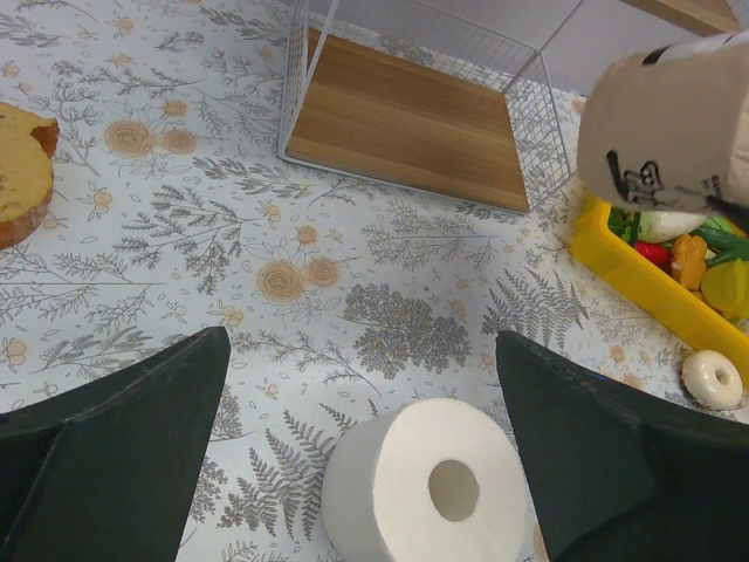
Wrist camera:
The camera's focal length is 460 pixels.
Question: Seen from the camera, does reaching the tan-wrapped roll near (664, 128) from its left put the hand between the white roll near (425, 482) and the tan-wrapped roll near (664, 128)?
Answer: Yes

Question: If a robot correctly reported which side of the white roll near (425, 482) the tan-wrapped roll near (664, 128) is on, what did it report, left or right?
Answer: Right

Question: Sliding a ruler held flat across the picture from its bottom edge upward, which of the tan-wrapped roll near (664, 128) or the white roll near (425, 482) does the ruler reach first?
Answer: The white roll

